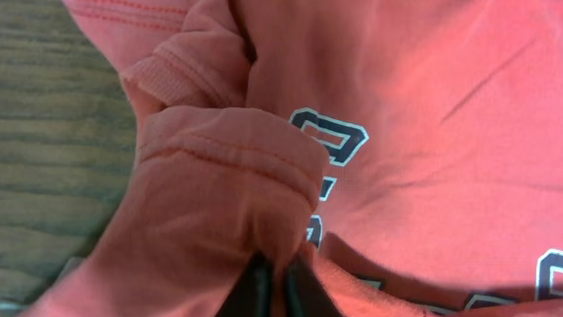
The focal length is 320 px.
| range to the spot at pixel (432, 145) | 157 mm |
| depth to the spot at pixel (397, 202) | 155 mm |
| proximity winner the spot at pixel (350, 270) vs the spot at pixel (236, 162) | the spot at pixel (236, 162) |
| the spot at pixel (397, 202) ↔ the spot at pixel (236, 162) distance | 90 mm |
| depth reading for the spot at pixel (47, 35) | 133 mm |
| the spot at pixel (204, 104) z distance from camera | 122 mm |
